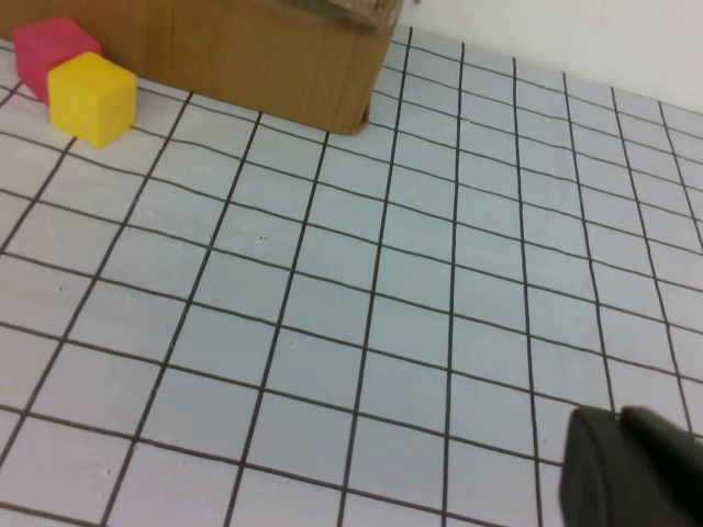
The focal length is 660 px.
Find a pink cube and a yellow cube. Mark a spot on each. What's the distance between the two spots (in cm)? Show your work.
Pink cube: pixel (49, 43), depth: about 38.1 cm
Yellow cube: pixel (91, 90), depth: about 36.7 cm
Offset across the image: about 4.2 cm
Depth offset = 38.1 - 36.7 = 1.4 cm
Distance = sqrt(offset across the image^2 + depth offset^2) = sqrt(4.2^2 + 1.4^2) = 4.4 cm
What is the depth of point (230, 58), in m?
0.418
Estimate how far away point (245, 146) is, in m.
0.426
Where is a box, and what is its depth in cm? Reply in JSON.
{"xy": [287, 59], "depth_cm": 41.4}
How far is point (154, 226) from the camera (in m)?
0.366
